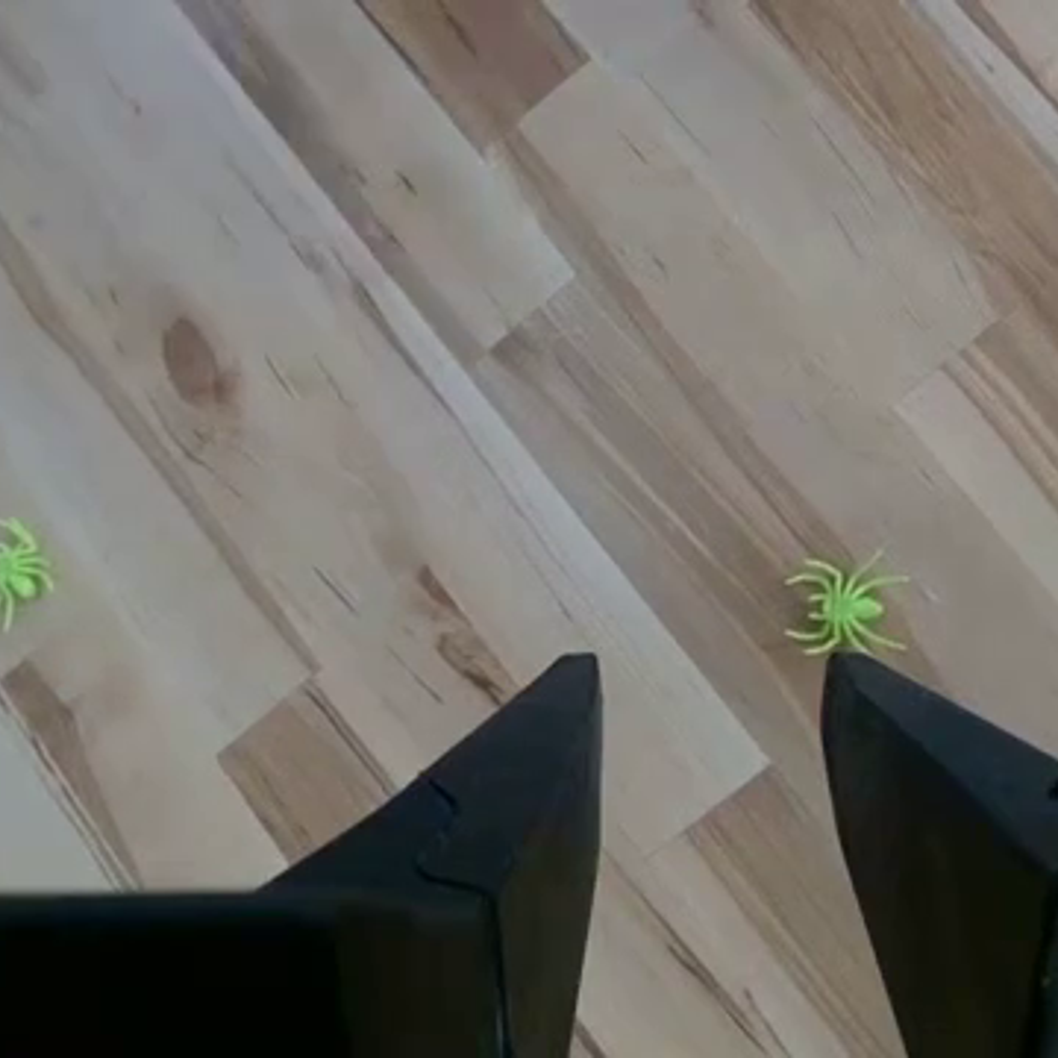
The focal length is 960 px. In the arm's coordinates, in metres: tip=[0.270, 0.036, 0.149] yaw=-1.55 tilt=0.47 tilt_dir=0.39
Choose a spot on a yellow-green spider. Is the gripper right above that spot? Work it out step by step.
Yellow-green spider: pixel (850, 606)
Where the gripper would land: (776, 640)
Gap right in the picture ≈ 0.020 m
Gap up in the picture ≈ 0.010 m
Picture right, in the arm's axes = (cos(yaw), sin(yaw)) = (cos(-1.55), sin(-1.55)) = (0.021, -1.000)
Picture up, in the arm's axes = (-sin(yaw), cos(yaw)) = (1.000, 0.021)
Move = gap right × picture right + gap up × picture up = 0.020 × (0.021, -1.000) + 0.010 × (1.000, 0.021) = (0.010, -0.020) m
New position = tip + move = (0.270, 0.036) + (0.010, -0.020) = (0.280, 0.016) m
Distance to move = √(0.010² + (-0.020)²) = 0.022 m
Lined up (within 0.02 m)? 0.022 ≥ 0.02, so no
